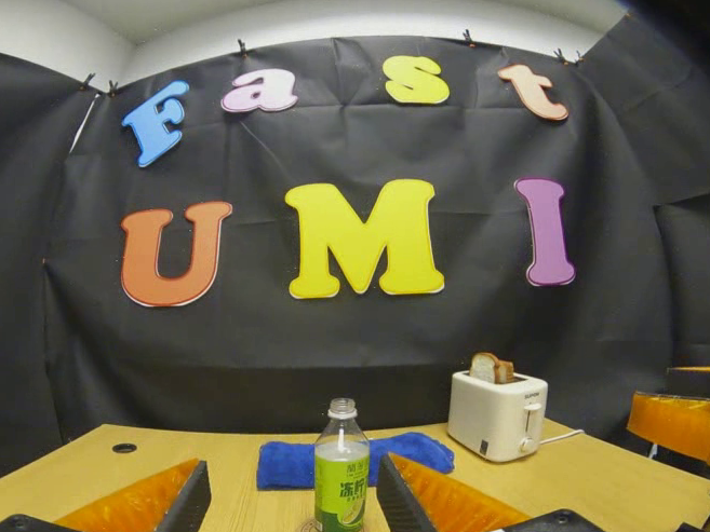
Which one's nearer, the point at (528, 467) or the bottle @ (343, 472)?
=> The bottle @ (343, 472), it seems.
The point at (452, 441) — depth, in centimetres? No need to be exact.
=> About 55 centimetres from the camera.
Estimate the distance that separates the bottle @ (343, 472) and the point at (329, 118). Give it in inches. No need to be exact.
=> Around 30 inches, point to point.
